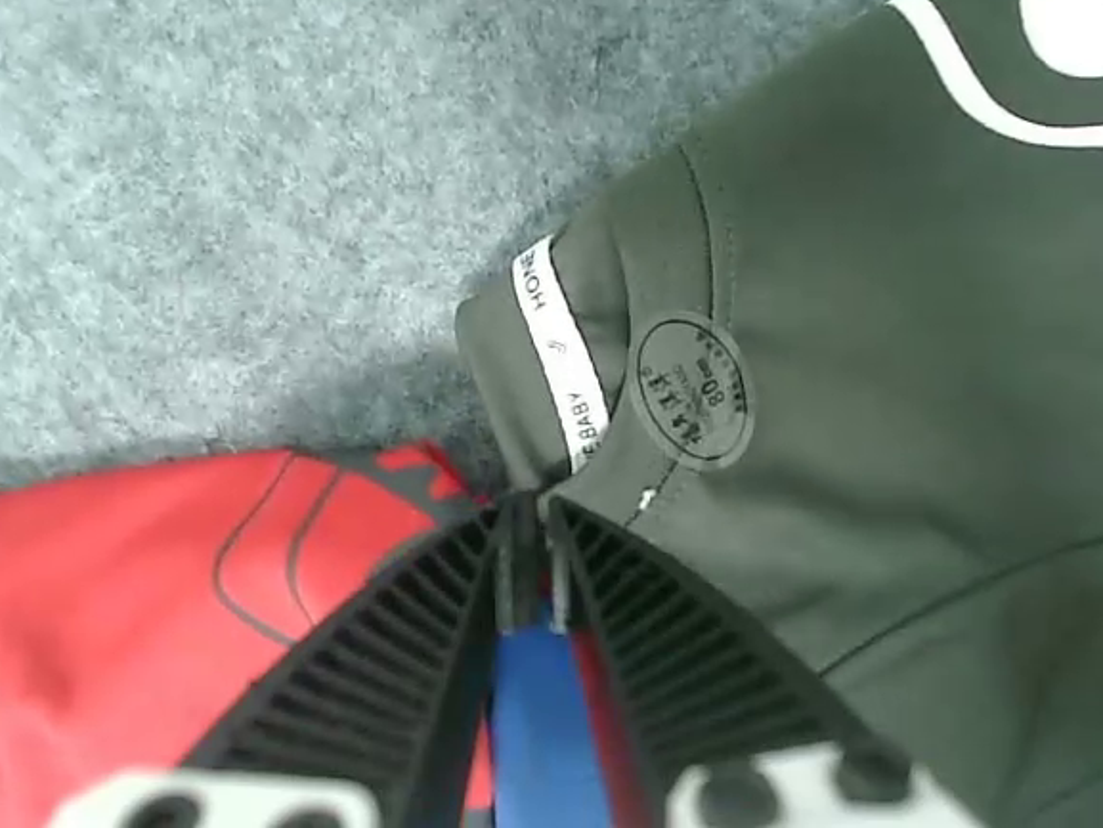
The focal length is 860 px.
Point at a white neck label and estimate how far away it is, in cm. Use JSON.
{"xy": [559, 360], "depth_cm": 18.2}
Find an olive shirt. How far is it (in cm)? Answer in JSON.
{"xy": [893, 350], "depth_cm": 18.2}
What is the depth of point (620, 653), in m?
0.10
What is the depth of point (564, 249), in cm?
18.3
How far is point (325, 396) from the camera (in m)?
0.20
